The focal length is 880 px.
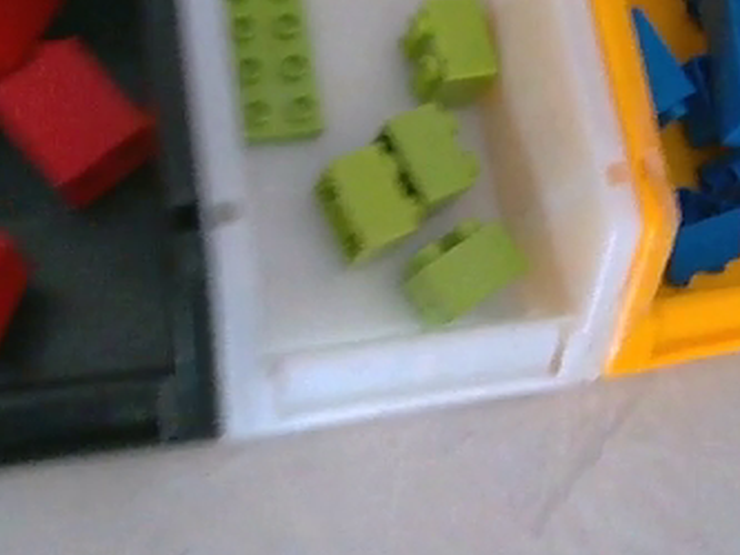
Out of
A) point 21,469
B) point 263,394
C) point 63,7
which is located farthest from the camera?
point 63,7

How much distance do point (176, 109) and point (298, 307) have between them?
9.6 cm

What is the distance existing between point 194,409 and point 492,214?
133 mm

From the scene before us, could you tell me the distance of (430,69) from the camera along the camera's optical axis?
0.297 meters

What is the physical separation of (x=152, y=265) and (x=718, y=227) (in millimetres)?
194

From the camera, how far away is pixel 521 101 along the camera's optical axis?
29.0 centimetres

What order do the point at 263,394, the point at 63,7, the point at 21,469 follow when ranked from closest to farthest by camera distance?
the point at 263,394
the point at 21,469
the point at 63,7

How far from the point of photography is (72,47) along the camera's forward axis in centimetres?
27.0

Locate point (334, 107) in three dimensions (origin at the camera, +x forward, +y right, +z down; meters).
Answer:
(0.318, -0.013, -0.063)

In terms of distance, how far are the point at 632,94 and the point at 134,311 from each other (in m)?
0.172

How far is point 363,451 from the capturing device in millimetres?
300

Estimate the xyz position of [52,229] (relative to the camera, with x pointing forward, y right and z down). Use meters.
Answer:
(0.290, -0.106, -0.016)

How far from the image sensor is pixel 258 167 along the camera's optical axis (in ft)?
1.010

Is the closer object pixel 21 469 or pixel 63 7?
pixel 21 469

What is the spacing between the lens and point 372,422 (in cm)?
30.2

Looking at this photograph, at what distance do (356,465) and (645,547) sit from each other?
0.107 m

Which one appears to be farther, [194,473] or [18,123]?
[194,473]

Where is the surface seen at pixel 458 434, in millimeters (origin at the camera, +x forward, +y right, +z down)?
(307, 31, 54)

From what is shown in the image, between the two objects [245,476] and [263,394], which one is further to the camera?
[245,476]

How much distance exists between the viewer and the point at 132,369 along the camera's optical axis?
287 millimetres

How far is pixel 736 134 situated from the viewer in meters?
0.302

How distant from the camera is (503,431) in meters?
0.310

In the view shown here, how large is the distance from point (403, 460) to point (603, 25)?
0.156 meters
